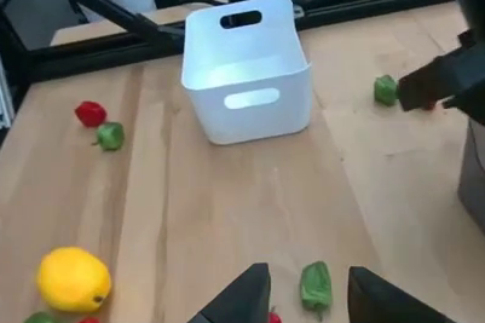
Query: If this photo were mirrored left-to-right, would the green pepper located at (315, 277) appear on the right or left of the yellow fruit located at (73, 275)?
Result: left
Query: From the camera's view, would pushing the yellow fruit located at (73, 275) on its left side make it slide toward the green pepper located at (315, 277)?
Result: yes
